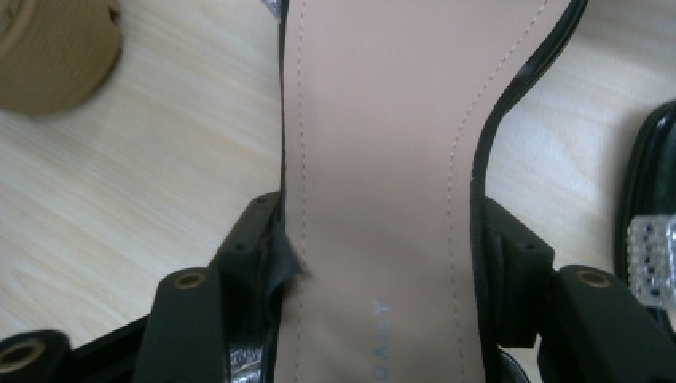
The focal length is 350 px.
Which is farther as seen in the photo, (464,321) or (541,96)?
(541,96)

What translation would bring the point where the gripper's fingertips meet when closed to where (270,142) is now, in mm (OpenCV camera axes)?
(-41, -30, 54)

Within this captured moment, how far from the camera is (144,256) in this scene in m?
0.176

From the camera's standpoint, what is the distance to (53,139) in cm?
18.7

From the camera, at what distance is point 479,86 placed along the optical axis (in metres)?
0.086

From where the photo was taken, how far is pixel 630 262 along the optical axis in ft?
0.434

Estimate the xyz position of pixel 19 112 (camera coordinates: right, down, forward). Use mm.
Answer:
(-176, -44, 191)

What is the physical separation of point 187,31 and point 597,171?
20.0 cm

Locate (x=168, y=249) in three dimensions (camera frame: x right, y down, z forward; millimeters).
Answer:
(-85, 29, 174)

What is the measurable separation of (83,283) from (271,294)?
0.159m

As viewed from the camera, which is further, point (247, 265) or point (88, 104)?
point (88, 104)

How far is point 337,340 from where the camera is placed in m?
0.079

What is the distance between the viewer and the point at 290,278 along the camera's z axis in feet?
0.268

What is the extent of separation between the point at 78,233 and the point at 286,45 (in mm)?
165

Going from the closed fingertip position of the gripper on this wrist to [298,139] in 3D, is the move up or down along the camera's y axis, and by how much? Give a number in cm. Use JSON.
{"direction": "up", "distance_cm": 2.0}

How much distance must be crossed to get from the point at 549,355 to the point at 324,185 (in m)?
0.059

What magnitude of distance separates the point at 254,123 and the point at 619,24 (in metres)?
0.162

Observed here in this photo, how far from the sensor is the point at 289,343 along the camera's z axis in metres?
0.079

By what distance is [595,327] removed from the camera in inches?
2.14

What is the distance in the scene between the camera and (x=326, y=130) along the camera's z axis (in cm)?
8.9

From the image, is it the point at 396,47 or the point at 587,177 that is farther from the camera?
the point at 587,177

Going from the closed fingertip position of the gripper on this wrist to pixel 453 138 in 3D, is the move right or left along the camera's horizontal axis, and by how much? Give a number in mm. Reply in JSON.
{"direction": "right", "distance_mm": 20}

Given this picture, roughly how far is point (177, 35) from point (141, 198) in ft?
0.280

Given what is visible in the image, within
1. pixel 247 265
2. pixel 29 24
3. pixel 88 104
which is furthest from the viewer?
pixel 88 104

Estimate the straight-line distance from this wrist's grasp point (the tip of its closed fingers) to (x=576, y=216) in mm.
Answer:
95

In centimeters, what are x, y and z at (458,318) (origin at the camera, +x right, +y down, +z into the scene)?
(2.7, 2.9, 7.8)

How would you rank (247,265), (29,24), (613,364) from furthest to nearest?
(29,24), (247,265), (613,364)
